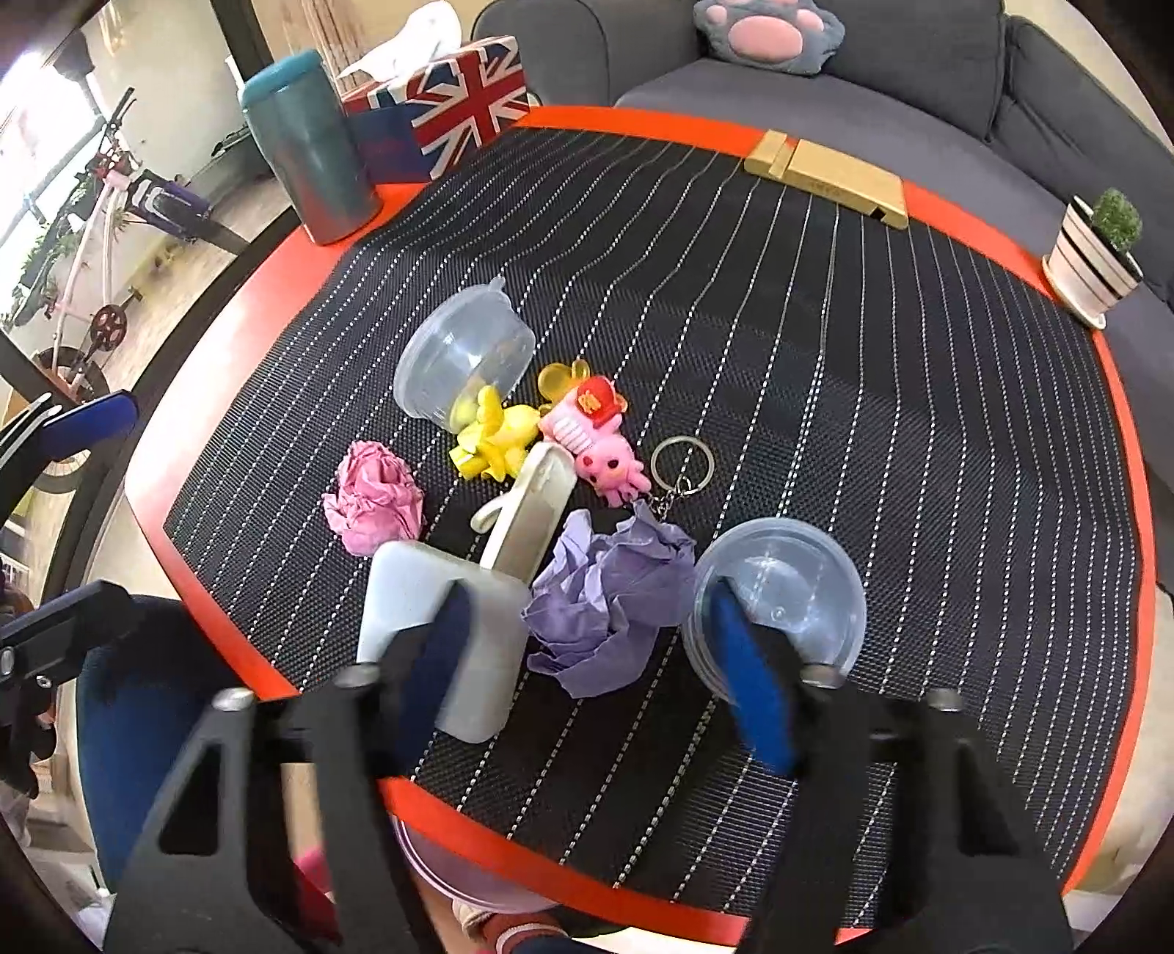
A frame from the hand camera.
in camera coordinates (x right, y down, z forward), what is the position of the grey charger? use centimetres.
[-2.8, 5.0, 12.3]
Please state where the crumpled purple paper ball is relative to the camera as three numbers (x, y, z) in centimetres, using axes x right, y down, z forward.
[0.5, 3.1, 10.3]
